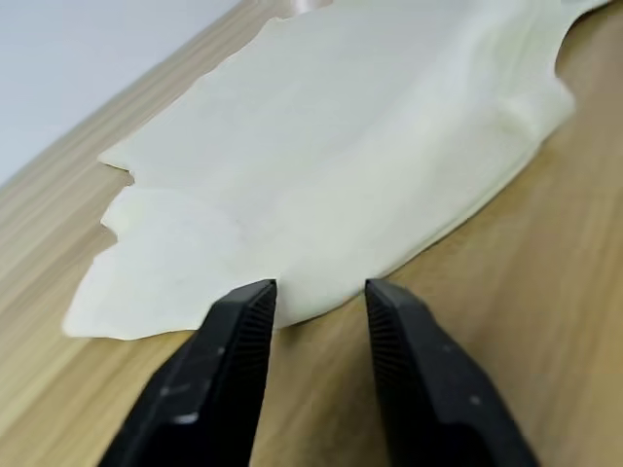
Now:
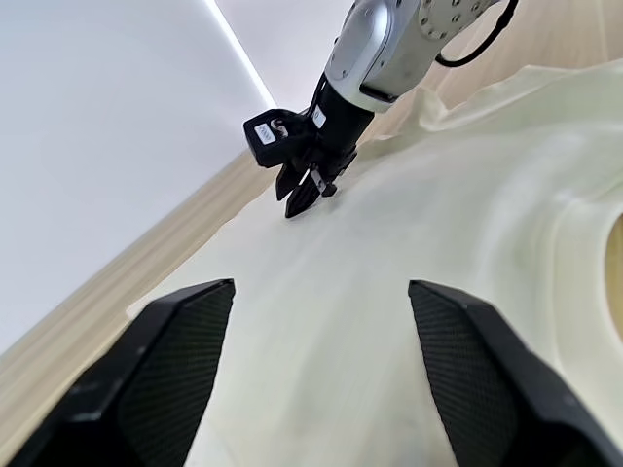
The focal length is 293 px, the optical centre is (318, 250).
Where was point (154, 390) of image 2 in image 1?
on the gripper
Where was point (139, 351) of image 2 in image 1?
on the gripper
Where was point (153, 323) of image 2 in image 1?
on the gripper
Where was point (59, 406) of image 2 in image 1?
on the gripper
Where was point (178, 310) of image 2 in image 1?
on the gripper
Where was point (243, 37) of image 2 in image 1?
out of view
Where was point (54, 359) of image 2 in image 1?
[48, 148]
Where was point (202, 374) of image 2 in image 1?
on the gripper
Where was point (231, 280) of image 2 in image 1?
on the gripper
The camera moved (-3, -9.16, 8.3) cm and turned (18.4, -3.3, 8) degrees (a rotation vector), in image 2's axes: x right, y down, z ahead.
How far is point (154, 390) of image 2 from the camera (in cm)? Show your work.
In image 1: it moves with the camera, so can't triangulate
Depth ≈ 5.9 cm
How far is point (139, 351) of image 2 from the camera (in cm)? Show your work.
In image 1: it moves with the camera, so can't triangulate
Depth ≈ 5.7 cm
